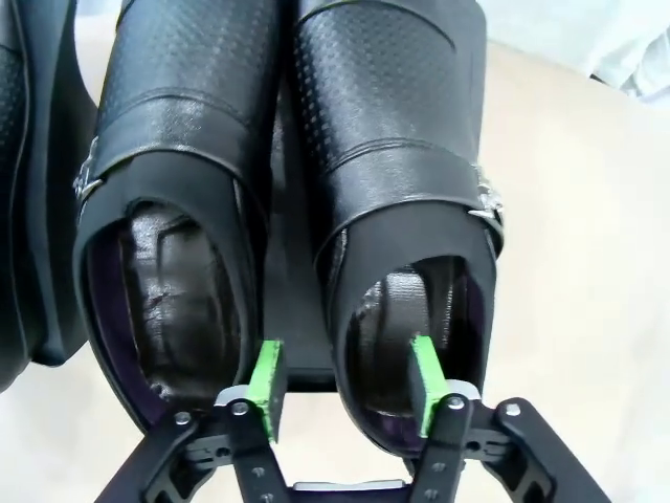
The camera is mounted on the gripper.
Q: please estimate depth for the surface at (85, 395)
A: 0.263 meters
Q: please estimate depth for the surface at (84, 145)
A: 0.217 meters
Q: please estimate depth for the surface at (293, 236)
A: 0.205 meters
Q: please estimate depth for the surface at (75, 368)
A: 0.262 meters
